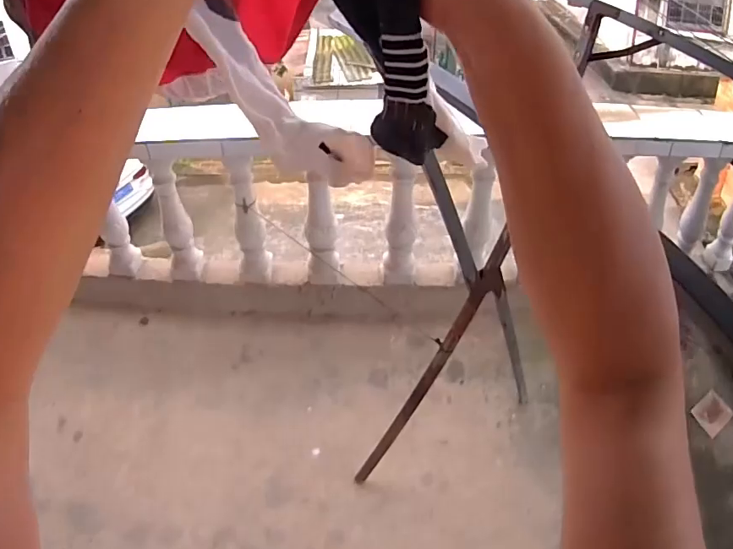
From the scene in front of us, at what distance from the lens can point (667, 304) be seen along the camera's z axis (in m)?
0.24

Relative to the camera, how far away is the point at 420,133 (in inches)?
12.30

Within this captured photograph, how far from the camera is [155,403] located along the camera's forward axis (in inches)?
63.65

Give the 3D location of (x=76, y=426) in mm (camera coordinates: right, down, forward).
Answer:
(-930, 547, 1500)

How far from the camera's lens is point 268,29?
0.47 m

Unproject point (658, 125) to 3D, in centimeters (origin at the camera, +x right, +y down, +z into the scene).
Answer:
(97.3, -41.9, 144.6)

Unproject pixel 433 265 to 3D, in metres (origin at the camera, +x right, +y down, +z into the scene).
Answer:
(0.240, -0.029, 1.862)

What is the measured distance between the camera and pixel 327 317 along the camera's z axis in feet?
6.32

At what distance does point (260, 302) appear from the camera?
190.5 cm

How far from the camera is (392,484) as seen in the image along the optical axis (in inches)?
58.69

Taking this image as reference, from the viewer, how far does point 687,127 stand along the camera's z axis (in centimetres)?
146.0

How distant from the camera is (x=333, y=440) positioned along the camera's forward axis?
5.225 ft
